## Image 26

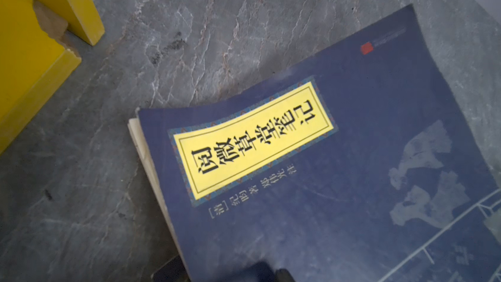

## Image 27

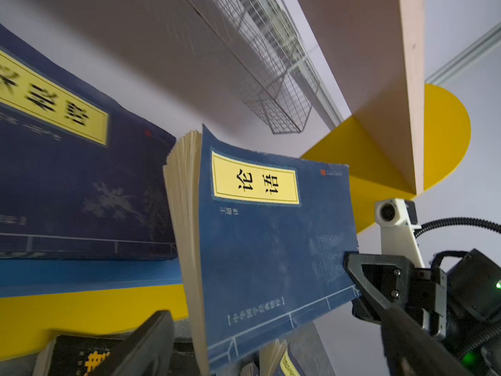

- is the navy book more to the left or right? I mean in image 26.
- Right
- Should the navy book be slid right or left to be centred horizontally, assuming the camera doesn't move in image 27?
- Right
